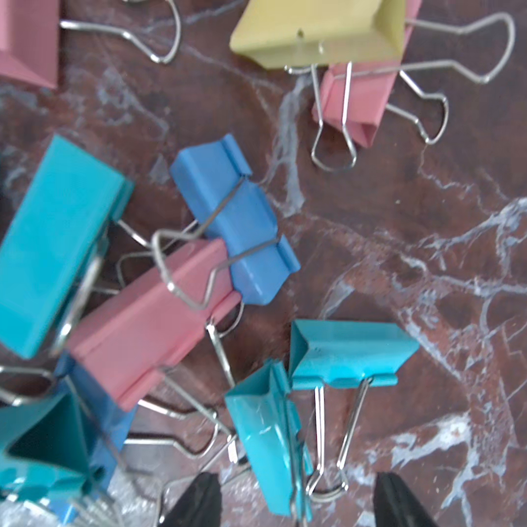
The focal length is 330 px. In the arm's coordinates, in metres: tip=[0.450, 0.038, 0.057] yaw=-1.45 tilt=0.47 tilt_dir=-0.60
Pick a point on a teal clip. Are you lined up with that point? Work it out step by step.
Teal clip: at (269, 439)
Going straight down, the gripper lands at: (278, 443)
Gap right in the image ≈ -0.003 m
Gap up in the image ≈ 0.001 m
Image right, in the arm's axes = (cos(yaw), sin(yaw)) = (cos(-1.45), sin(-1.45)) = (0.121, -0.993)
Image up, in the arm's axes = (-sin(yaw), cos(yaw)) = (0.993, 0.121)
Move = gap right × image right + gap up × image up = -0.003 × (0.121, -0.993) + 0.001 × (0.993, 0.121) = (0.001, 0.003) m
New position = tip + move = (0.450, 0.038) + (0.001, 0.003) = (0.451, 0.041) m
Distance to move = √(0.001² + 0.003²) = 0.003 m
Lined up (within 0.02 m)? 0.003 < 0.02, so yes
